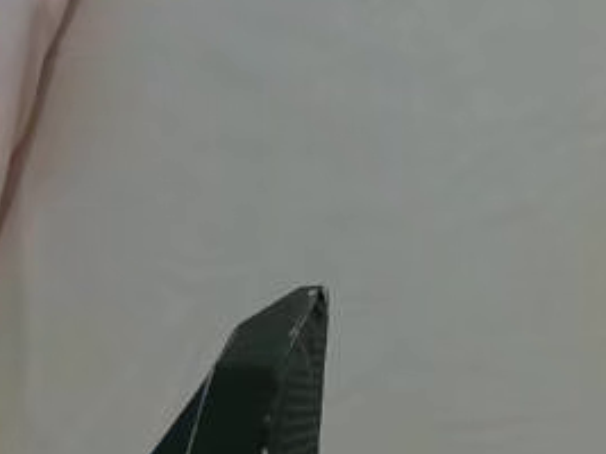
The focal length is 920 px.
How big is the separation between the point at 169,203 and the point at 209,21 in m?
0.088

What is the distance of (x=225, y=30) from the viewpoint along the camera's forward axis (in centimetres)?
34.0

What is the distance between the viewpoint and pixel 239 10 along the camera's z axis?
0.346 metres

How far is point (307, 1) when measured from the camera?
33.6 centimetres

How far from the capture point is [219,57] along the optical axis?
33.1 cm

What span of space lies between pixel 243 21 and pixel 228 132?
0.058 m

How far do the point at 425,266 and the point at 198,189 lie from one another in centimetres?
8.4

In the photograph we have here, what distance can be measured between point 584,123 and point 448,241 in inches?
2.10

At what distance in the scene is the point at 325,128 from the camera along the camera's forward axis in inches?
11.40

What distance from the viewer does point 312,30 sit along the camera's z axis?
325 mm

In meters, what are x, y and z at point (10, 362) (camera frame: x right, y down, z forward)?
(-0.080, 0.038, 0.274)

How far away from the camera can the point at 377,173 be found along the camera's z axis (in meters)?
0.269

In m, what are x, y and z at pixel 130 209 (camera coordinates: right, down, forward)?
(-0.051, -0.006, 0.295)

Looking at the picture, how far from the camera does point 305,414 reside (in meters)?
0.096

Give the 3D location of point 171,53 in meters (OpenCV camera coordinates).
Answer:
(-0.046, -0.063, 0.340)

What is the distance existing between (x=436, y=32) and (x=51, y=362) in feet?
0.511

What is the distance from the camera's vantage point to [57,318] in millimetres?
276

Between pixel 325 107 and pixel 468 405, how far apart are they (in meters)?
0.120
